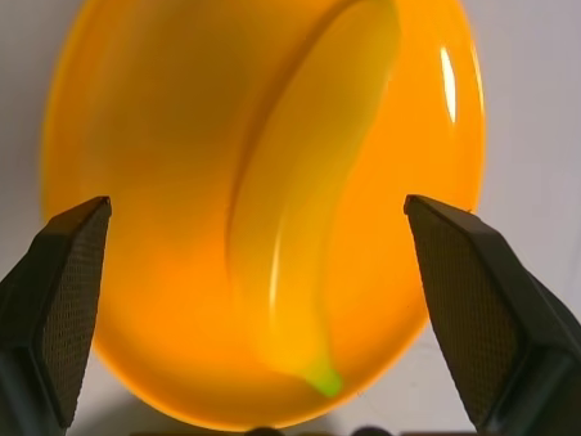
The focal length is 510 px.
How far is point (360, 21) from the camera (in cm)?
19.6
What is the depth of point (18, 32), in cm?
14.6
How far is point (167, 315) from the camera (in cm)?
18.2
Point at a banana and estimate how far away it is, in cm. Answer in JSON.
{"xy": [305, 152], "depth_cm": 19.0}
